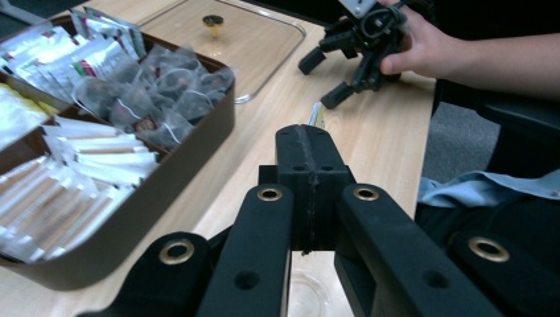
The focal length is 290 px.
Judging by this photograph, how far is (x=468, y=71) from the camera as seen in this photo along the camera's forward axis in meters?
0.368

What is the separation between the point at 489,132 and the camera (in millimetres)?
1277

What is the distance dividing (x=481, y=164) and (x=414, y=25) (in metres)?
1.057

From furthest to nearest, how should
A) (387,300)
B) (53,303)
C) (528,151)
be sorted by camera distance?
1. (528,151)
2. (53,303)
3. (387,300)

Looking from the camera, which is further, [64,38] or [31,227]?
[64,38]

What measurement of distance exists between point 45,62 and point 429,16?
1.497 ft

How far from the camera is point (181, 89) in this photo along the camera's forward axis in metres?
0.289

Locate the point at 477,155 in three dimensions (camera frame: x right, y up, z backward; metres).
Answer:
(0.820, 0.015, -1.183)

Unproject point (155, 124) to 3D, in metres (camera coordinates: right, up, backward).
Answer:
(-0.115, 0.031, -0.264)

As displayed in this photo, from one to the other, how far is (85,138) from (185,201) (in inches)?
4.13

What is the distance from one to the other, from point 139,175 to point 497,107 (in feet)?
1.458

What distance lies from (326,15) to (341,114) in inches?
11.31

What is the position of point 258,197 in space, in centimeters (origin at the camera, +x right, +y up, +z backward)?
(-0.6, -1.0, -7.8)

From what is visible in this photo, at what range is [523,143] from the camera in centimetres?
41.0

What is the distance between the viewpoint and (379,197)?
0.078 m

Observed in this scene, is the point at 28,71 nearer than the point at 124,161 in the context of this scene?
No

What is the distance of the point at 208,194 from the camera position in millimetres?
289

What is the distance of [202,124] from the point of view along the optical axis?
0.876ft

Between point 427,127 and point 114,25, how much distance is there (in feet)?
1.350

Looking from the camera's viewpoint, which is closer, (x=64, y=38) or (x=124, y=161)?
(x=124, y=161)

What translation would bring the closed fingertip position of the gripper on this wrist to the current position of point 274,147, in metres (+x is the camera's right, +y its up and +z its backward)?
(-0.017, 0.021, -0.224)

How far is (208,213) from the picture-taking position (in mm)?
276

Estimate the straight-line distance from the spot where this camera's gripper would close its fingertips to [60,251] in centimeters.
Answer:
18.4

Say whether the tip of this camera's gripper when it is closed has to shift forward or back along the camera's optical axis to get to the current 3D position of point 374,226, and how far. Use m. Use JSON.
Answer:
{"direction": "back", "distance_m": 0.048}

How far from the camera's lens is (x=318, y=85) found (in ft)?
1.380

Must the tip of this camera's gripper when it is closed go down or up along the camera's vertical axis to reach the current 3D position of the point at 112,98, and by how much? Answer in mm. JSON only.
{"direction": "up", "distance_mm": 65}

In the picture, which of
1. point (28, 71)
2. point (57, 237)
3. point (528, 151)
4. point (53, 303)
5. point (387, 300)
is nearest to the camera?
point (387, 300)
